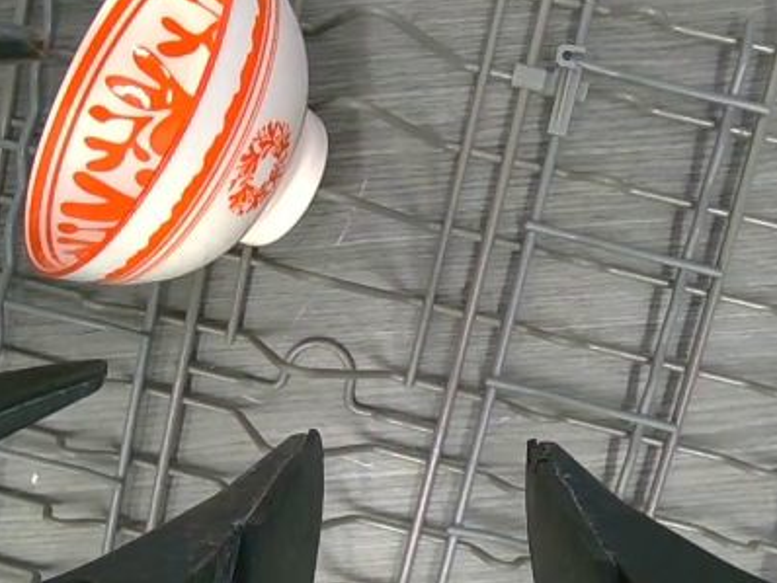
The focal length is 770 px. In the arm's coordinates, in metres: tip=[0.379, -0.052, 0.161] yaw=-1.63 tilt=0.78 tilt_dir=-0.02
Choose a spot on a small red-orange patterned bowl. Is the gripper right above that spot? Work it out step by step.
Small red-orange patterned bowl: at (184, 147)
Where the gripper would land: (444, 379)
Error right in the image ≈ -0.060 m
Error up in the image ≈ 0.067 m
Image right, in the arm's axes = (cos(yaw), sin(yaw)) = (cos(-1.63), sin(-1.63)) = (-0.059, -0.998)
Image up, in the arm's axes = (-sin(yaw), cos(yaw)) = (0.998, -0.059)
Move = error right * image right + error up * image up = -0.060 * (-0.059, -0.998) + 0.067 * (0.998, -0.059) = (0.070, 0.056) m
Target = tip + move = (0.379, -0.052) + (0.070, 0.056) = (0.449, 0.004) m
Length of the move = sqrt(0.070^2 + 0.056^2) = 0.090 m
Lined up (within 0.02 m)? 0.090 >= 0.02, so no
